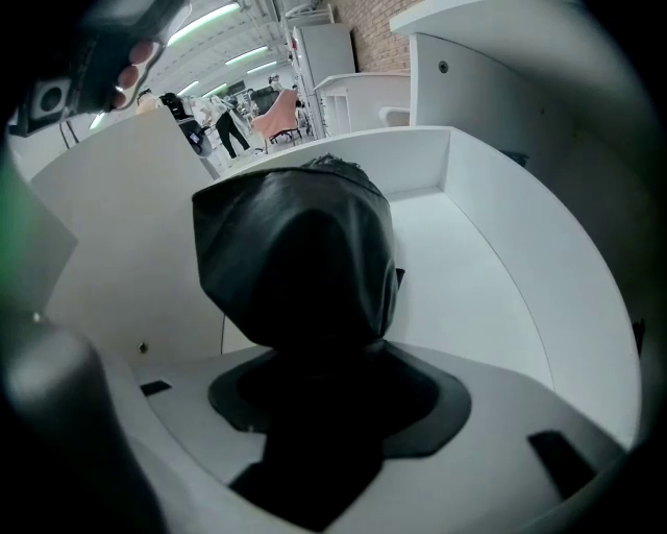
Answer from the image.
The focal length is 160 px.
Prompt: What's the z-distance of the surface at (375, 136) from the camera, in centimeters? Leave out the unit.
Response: 12.7

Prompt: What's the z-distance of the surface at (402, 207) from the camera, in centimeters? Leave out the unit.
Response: 17.3

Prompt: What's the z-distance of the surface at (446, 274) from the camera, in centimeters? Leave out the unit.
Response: 12.2

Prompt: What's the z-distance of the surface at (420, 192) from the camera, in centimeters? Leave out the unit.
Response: 17.9

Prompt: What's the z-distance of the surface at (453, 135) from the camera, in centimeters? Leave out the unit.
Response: 12.4

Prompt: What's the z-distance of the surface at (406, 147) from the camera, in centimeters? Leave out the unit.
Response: 13.8

